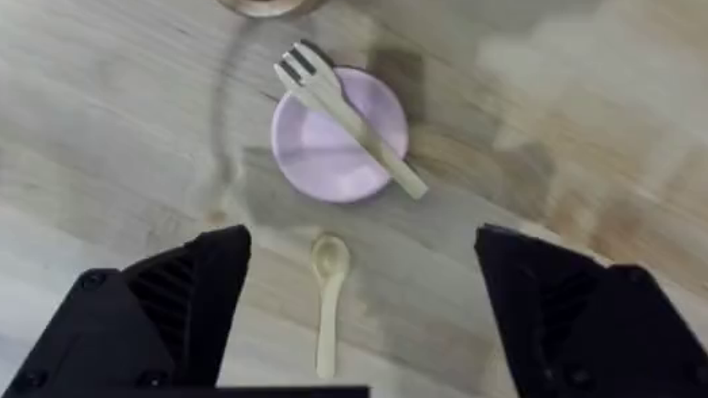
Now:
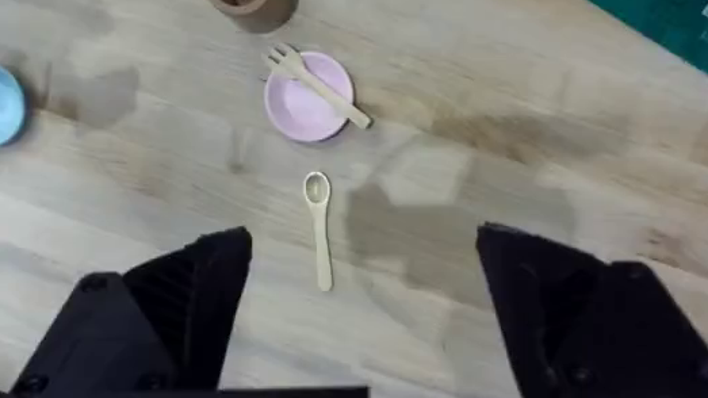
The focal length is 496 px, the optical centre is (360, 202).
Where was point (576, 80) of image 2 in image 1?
[703, 163]
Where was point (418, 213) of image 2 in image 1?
[462, 301]
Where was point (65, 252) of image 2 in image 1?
out of view
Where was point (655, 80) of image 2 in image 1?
out of view
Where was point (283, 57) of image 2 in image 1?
[309, 74]
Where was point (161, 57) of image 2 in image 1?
[102, 33]
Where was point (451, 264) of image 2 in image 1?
[489, 361]
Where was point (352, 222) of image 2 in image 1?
[373, 303]
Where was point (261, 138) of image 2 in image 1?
[259, 181]
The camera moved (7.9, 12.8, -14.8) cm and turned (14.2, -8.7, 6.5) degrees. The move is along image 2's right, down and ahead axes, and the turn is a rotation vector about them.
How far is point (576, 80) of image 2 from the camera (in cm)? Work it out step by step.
Match in image 1: (703, 163)
Lens distortion: small
Without the rotation = (703, 163) rotated by (-14.2, 8.7, -6.5) degrees = (828, 241)
Shift in x = 828 - 576 = 252 px
Pixels from centre = 828 - 360 = 468 px
Depth = (focal length × move right - pixels from centre × move ahead) / shift = (496 × 7.9 - 468 × (-14.8)) / 252 = (3918.4 - (-6926.4)) / 252 = 10844.8 / 252 = 43.0 cm
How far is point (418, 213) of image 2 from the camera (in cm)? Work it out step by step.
Match in image 1: (462, 301)
Lens distortion: small
Without the rotation = (462, 301) rotated by (-14.2, 8.7, -6.5) degrees = (576, 428)
Shift in y = 428 - 213 = 215 px
Pixels from centre = 428 - 202 = 226 px
Depth = (focal length × move down - pixels from centre × move ahead) / shift = (496 × 12.8 - 226 × (-14.8)) / 215 = (6348.8 - (-3344.8)) / 215 = 9693.6 / 215 = 45.1 cm
